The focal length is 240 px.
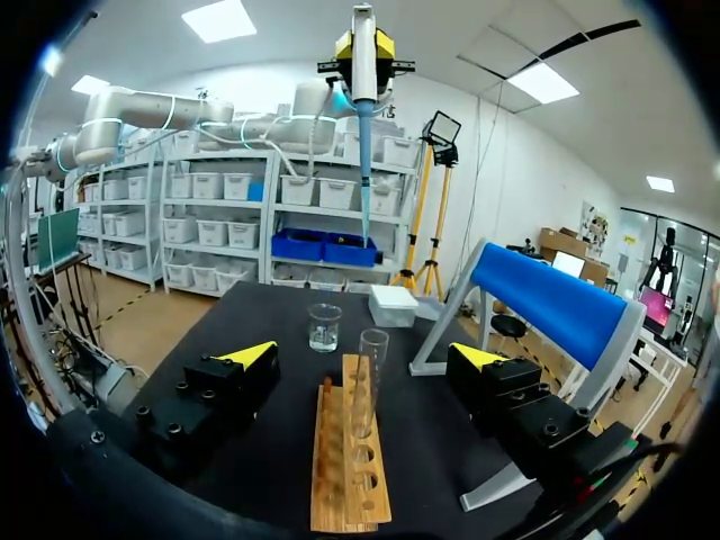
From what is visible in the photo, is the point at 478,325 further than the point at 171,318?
Yes

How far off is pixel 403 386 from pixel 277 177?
1771mm

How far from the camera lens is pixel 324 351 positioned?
451 mm

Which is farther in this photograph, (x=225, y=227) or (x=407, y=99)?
(x=407, y=99)

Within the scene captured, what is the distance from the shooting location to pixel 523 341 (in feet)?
6.50

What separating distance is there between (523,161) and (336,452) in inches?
133.61

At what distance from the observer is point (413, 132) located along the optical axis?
2.19 metres

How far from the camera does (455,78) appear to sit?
1.87 meters

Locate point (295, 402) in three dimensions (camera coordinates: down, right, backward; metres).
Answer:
(0.214, -0.107, -0.310)

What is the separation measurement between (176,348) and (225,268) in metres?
1.80

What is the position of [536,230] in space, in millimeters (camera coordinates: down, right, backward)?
(-461, 2359, -2633)

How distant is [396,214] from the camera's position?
2.22 metres

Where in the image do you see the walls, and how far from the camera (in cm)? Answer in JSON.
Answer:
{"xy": [494, 158], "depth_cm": 234.2}

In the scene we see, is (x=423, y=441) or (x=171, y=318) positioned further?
(x=171, y=318)

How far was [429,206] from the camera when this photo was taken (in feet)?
7.83

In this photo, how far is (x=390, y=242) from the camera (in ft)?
8.10

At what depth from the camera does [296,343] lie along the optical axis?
462 mm

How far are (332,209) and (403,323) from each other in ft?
4.66
